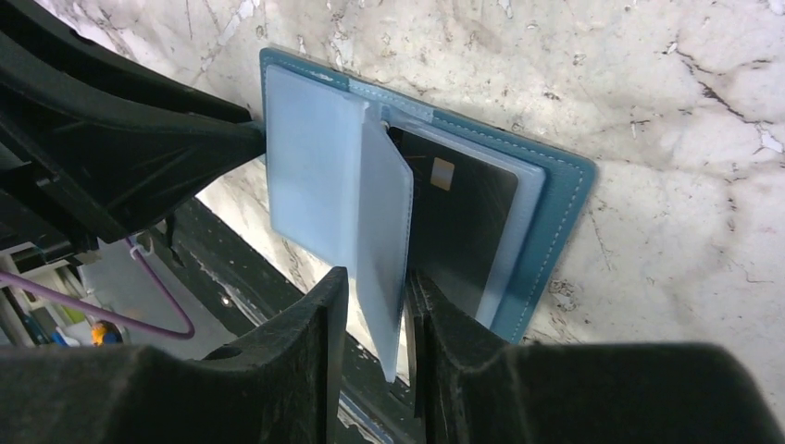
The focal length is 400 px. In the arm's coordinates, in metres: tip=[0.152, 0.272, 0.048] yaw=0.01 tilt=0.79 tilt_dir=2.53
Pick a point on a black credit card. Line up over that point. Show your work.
Black credit card: pixel (465, 189)
Going straight down, the gripper lands at: (389, 265)
Error right in the image ~ 0.018 m
Error up in the image ~ 0.030 m
Image right, in the arm's axes = (cos(yaw), sin(yaw)) = (cos(0.01), sin(0.01)) = (1.000, 0.010)
Image up, in the arm's axes = (-sin(yaw), cos(yaw)) = (-0.010, 1.000)
Move = error right * image right + error up * image up = 0.018 * (1.000, 0.010) + 0.030 * (-0.010, 1.000) = (0.018, 0.030) m
Target = tip + move = (0.152, 0.272) + (0.018, 0.030) = (0.170, 0.302) m
Distance to move = sqrt(0.018**2 + 0.030**2) = 0.035 m
Lined up already (within 0.02 m)? 0.035 >= 0.02, so no
